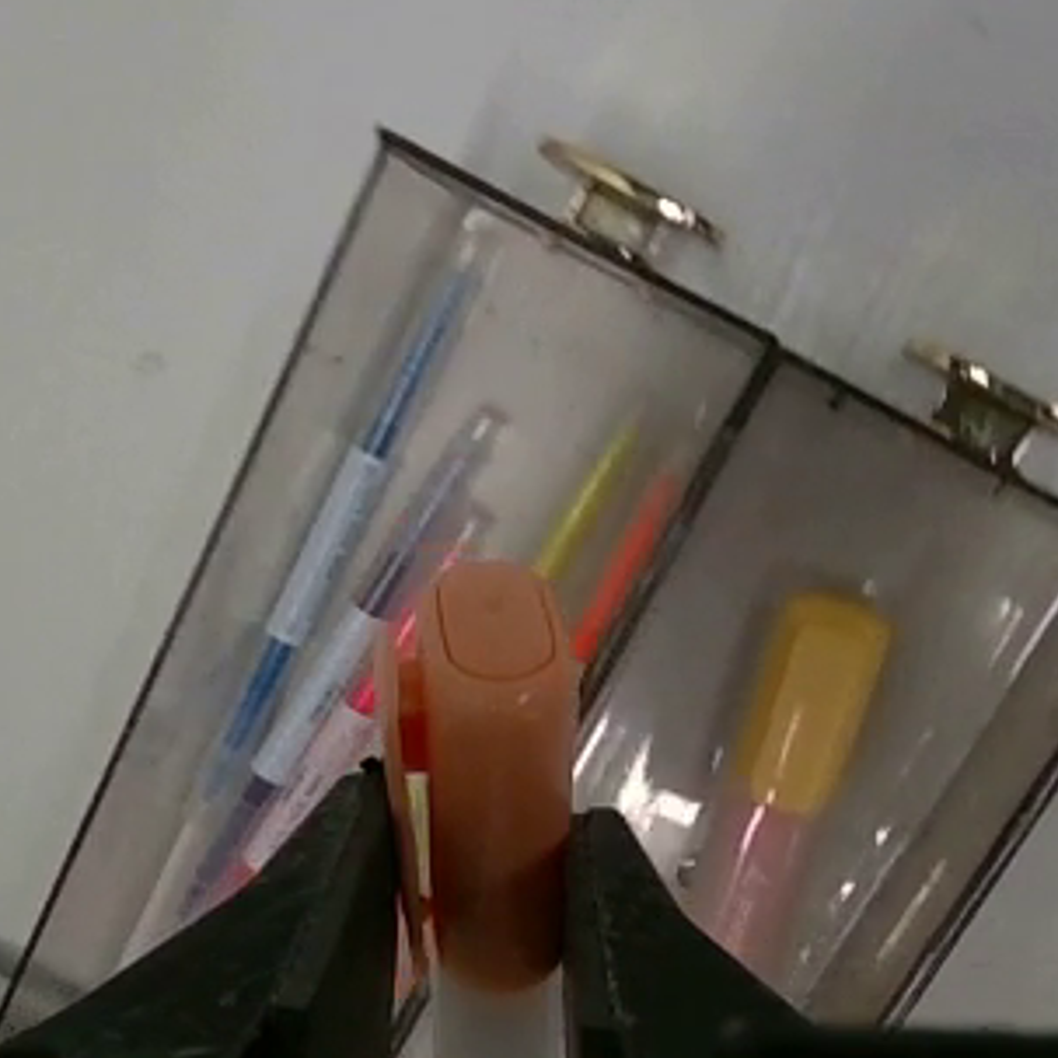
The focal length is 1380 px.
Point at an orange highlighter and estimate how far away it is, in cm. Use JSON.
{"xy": [825, 654], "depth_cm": 29.0}
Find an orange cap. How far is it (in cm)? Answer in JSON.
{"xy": [476, 714], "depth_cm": 12.3}
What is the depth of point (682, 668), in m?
0.310
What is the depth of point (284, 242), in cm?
31.0
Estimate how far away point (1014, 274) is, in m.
0.282
